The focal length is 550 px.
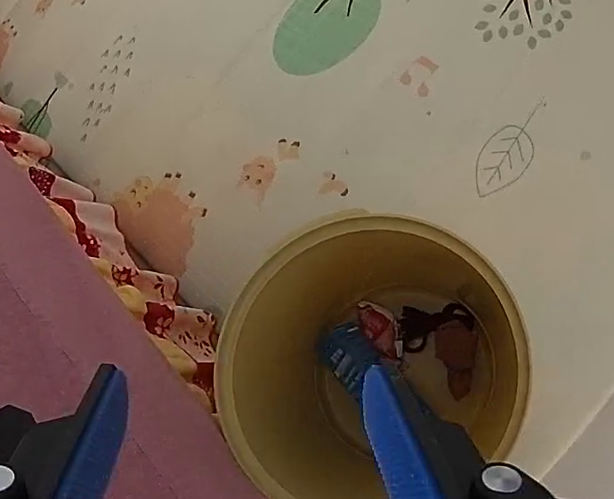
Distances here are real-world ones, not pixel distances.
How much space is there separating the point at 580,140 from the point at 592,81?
9.7 cm

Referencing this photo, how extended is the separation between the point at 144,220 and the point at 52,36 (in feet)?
1.837

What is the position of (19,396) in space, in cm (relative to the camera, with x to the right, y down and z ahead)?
(-18.6, 9.8, 31.2)

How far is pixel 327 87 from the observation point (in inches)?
32.79

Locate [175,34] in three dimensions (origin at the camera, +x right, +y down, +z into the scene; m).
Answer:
(-0.241, -0.407, 0.954)

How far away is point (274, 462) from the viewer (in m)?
0.497

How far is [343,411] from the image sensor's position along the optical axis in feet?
2.309

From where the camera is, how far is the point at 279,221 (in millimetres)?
812

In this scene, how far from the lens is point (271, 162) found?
0.837 meters

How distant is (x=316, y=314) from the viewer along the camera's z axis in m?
0.666

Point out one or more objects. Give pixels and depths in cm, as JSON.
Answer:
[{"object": "blue nasal spray box", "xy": [340, 347], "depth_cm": 71.2}, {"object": "rust-brown cloth", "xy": [460, 351], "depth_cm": 67.6}, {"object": "round yellow bin", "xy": [273, 440], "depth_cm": 53.2}]

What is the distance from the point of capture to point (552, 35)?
0.729m

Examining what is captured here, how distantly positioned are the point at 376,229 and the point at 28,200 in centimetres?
39.6

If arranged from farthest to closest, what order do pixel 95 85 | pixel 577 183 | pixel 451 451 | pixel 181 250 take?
pixel 95 85
pixel 181 250
pixel 577 183
pixel 451 451

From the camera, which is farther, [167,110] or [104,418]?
[167,110]

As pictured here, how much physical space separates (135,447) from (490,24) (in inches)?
29.83

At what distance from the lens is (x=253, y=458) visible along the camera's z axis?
0.464m

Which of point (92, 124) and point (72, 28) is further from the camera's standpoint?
point (72, 28)
